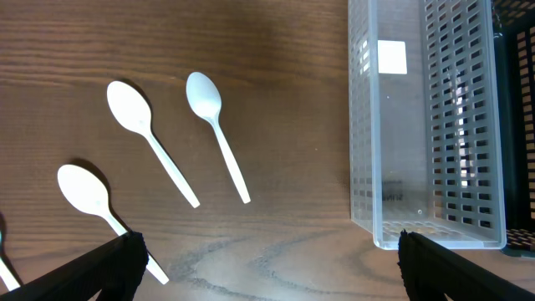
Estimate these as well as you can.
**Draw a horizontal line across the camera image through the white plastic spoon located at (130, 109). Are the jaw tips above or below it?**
The jaw tips appear below the white plastic spoon located at (130, 109) in the camera image.

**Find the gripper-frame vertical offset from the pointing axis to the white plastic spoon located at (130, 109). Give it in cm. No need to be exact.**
For the arm to point straight at the white plastic spoon located at (130, 109), its up/down shift in the tool frame is 2 centimeters down.

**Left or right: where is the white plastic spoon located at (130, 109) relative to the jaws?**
Left, I think.

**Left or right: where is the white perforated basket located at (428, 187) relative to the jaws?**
Right, I think.

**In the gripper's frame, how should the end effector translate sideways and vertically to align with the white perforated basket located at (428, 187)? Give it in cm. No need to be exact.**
It's 20 centimeters to the right and 12 centimeters down in the gripper's frame.

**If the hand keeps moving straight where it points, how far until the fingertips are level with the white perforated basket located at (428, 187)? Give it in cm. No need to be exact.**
Something like 22 centimeters.

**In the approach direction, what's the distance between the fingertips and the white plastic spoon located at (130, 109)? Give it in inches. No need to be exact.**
Roughly 9 inches ahead of the tips.

